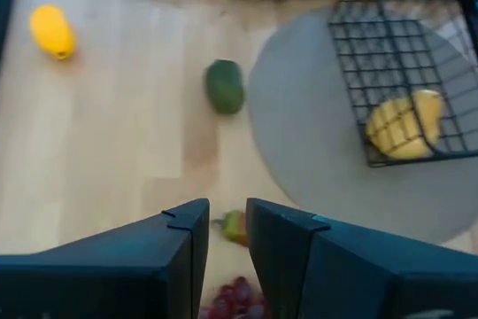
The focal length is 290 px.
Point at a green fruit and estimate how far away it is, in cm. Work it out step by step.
Location: (224, 82)
Opposite edges: (224, 60), (224, 113)
Size in the image = 113 - 60 = 53 px
Actual size ≈ 6.8 cm
Depth = focal length × actual size / size in the image = 290 × 6.8 / 53 = 37.2 cm
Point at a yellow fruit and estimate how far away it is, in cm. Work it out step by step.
Location: (51, 30)
Opposite edges: (35, 41), (68, 24)
Size in the image = √((68 - 35)² + (41 - 24)²) = 37 px
Actual size ≈ 4.7 cm
Depth = focal length × actual size / size in the image = 290 × 4.7 / 37 = 36.8 cm
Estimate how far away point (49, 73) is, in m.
0.391
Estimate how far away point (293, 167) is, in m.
0.382
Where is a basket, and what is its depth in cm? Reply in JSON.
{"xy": [407, 51], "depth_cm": 45.7}
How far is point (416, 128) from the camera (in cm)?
33.9
